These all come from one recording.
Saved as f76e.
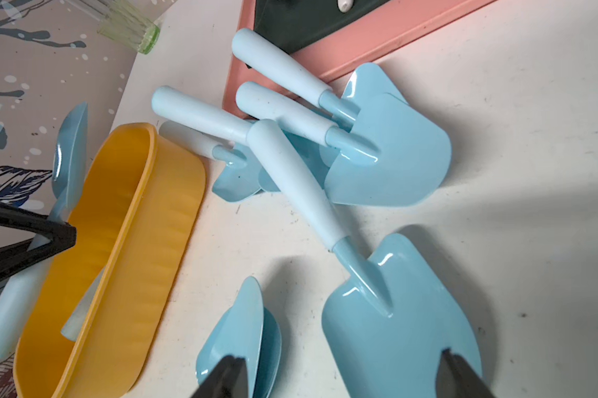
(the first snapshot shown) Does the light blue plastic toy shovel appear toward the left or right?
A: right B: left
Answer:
A
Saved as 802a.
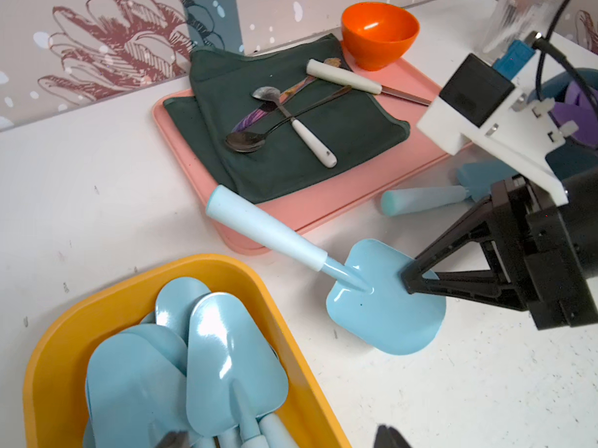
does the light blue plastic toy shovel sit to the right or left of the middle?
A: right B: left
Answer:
A
